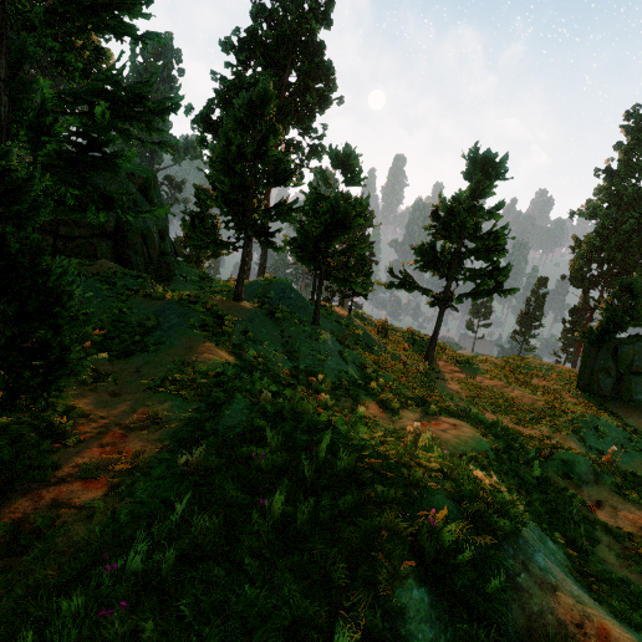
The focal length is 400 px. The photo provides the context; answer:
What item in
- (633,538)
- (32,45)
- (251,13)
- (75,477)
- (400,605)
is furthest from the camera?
(251,13)

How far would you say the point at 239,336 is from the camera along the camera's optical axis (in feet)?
36.1

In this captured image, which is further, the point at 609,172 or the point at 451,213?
the point at 609,172

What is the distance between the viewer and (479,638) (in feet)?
10.5

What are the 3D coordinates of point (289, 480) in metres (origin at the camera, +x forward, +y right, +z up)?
(4.55, -0.35, -1.82)

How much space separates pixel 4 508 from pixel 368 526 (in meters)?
3.80

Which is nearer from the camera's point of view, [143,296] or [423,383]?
[143,296]

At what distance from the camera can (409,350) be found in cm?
2251

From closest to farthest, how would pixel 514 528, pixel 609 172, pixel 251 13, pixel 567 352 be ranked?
pixel 514 528, pixel 251 13, pixel 609 172, pixel 567 352

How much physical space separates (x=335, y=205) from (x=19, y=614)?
11503 millimetres

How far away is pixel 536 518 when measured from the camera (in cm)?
804

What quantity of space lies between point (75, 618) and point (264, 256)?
2843 cm

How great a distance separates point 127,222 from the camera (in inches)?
592

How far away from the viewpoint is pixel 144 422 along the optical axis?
6.43m

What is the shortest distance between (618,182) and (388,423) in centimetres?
5937

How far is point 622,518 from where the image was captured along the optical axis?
33.6ft

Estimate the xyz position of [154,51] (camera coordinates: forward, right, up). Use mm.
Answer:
(78511, -31935, 51997)

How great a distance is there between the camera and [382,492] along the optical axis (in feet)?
14.0

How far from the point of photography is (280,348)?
11687mm

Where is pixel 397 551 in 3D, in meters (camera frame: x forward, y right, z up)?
(3.53, 0.69, -2.06)

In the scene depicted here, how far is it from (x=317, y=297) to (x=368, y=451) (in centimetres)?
957

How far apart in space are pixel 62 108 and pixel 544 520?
42.8 feet

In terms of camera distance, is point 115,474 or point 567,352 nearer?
point 115,474
